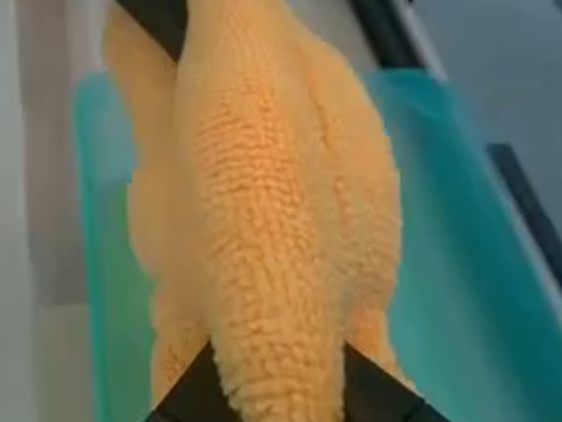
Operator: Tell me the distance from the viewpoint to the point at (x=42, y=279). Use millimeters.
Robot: about 297mm
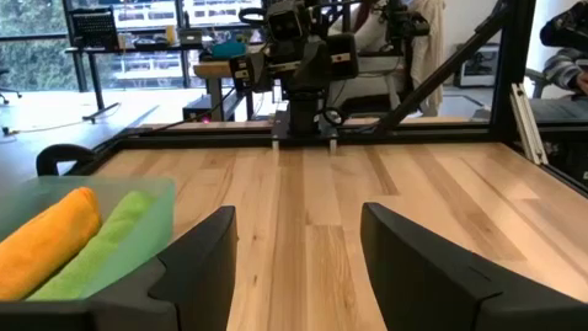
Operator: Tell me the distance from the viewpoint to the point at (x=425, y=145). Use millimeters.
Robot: about 736mm
